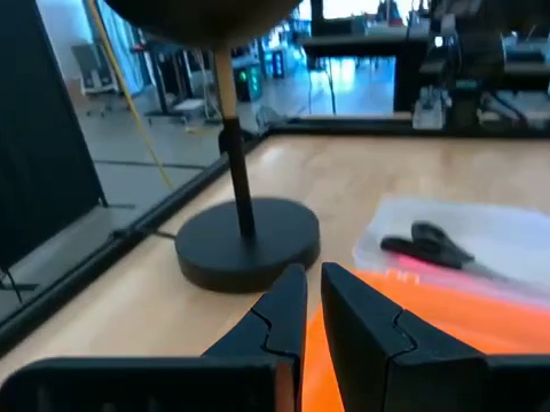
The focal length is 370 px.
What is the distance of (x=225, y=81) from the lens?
0.316m

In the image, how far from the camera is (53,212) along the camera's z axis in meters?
2.301

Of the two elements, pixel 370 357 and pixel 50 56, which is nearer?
pixel 370 357

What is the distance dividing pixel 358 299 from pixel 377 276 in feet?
0.720

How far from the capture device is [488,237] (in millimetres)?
356

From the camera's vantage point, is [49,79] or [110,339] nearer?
[110,339]

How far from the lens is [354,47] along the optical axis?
45.12 inches

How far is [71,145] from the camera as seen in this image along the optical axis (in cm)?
244.4

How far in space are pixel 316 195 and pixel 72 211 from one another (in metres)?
2.401

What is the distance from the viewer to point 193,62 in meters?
5.121

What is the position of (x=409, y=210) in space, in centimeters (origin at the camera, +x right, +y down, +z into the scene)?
(14.3, 0.4, 39.2)

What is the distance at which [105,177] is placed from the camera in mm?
3189

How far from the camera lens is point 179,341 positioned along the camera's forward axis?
0.293m

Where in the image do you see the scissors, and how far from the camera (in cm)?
[435, 243], 35.0 cm

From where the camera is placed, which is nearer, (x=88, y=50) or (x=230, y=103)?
(x=230, y=103)

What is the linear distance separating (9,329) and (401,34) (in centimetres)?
114.2

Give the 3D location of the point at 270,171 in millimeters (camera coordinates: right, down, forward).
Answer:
(-6, -56, 601)

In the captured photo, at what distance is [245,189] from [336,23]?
104.1cm
